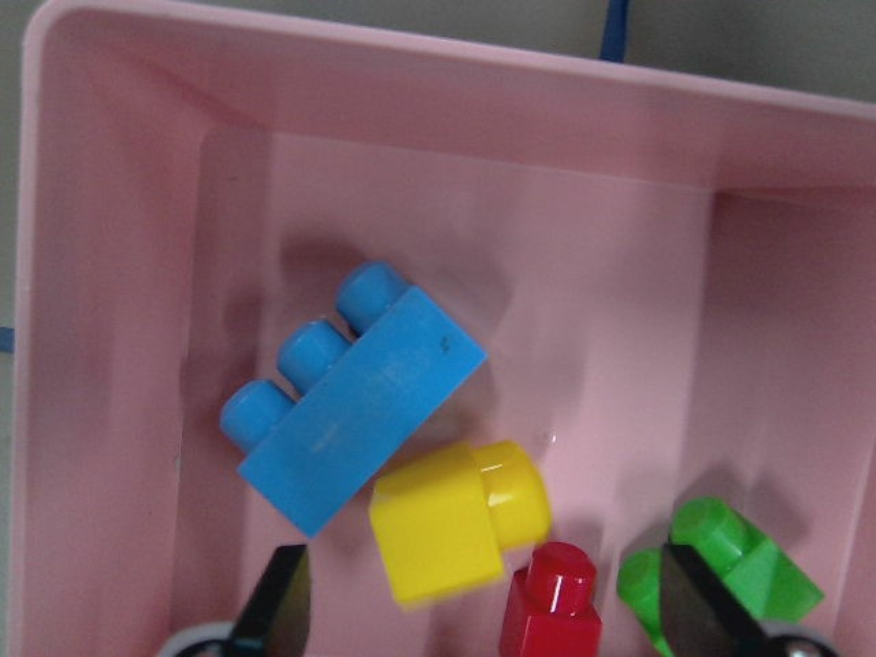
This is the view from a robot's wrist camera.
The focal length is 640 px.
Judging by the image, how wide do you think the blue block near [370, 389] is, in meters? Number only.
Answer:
0.058
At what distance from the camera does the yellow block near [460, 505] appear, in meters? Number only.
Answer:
0.234
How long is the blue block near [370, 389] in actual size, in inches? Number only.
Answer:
3.7
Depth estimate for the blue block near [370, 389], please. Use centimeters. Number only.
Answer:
23.2
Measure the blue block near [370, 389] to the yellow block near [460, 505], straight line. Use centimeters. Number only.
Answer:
5.4
